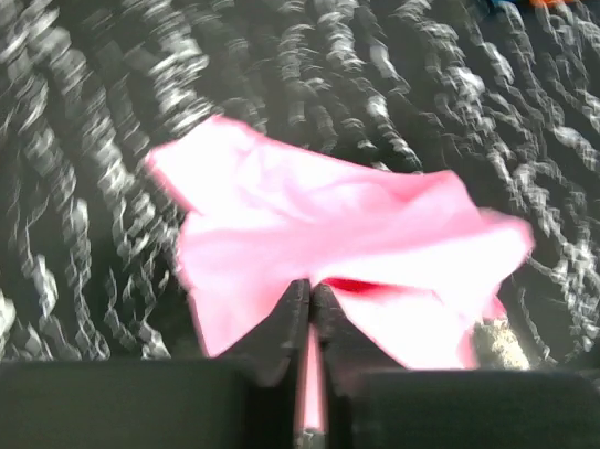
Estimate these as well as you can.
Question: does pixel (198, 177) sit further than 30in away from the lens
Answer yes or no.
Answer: no

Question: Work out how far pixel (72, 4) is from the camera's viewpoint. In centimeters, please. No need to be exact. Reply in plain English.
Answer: In camera coordinates, pixel (72, 4) has a depth of 56cm.

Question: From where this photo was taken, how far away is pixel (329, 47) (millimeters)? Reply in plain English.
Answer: The range from the camera to pixel (329, 47) is 556mm.

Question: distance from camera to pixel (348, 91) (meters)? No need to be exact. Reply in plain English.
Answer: From the lens, pixel (348, 91) is about 0.54m away.

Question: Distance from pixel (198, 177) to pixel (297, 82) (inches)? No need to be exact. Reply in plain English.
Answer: The Euclidean distance from pixel (297, 82) to pixel (198, 177) measures 7in.

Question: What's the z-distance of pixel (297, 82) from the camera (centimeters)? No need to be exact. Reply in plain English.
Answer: The camera is separated from pixel (297, 82) by 54cm.

